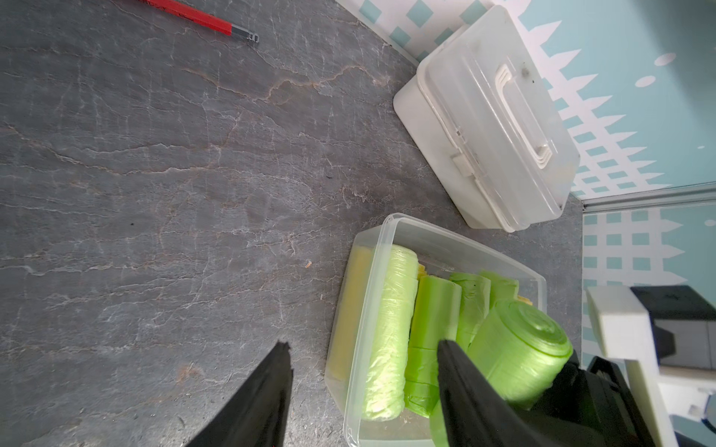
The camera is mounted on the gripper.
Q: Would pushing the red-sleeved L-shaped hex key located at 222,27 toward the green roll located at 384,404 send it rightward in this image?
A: Yes.
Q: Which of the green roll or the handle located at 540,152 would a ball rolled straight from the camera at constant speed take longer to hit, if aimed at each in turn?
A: The handle.
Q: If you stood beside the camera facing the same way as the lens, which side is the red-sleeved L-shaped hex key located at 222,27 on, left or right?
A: Left.
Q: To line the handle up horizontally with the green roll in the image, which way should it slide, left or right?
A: Left.
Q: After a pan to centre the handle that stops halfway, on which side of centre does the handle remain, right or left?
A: Right.
